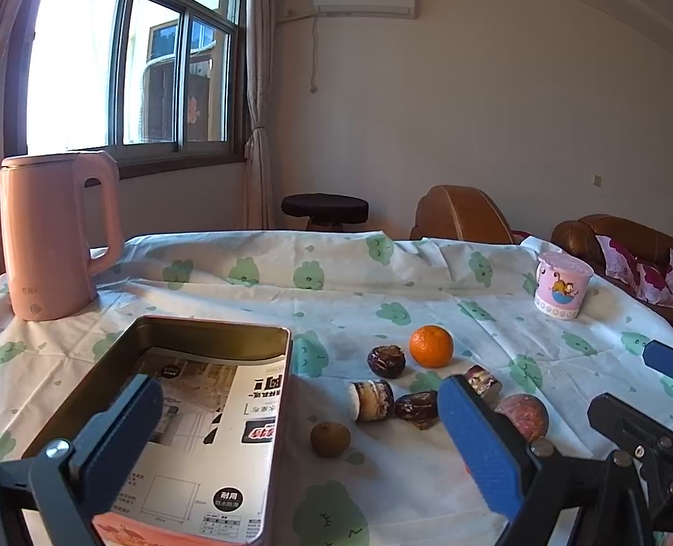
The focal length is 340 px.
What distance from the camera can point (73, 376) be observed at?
231 mm

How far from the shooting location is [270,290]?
43.9 cm

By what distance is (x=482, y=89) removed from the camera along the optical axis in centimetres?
212.3

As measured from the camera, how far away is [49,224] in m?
0.291

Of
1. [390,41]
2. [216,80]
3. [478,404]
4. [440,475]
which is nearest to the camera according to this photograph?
[478,404]

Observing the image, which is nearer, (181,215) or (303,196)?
(181,215)

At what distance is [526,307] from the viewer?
47.3 centimetres

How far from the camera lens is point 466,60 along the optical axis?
2065mm

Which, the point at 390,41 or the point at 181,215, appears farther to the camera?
the point at 390,41

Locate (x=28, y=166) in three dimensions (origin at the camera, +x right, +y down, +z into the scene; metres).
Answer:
(-0.352, -0.131, 0.248)

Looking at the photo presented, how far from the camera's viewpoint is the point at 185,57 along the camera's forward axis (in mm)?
1467

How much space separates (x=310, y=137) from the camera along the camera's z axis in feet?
8.169

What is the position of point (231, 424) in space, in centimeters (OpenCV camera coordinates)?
(-7.7, 11.5, 22.4)

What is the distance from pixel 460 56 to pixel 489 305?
2.470 m

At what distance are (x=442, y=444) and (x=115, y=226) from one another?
44.5 centimetres

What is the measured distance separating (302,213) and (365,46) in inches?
57.76

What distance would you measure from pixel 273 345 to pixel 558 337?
388 mm

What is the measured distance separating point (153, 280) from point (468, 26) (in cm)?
282.4

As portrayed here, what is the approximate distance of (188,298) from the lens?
1.292 ft

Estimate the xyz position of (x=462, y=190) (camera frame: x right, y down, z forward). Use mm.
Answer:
(641, -413, 1564)

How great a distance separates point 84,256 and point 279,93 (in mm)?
2501

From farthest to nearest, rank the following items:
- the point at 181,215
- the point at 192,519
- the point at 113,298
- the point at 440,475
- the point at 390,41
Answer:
the point at 390,41, the point at 181,215, the point at 113,298, the point at 440,475, the point at 192,519

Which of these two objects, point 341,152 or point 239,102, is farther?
point 341,152
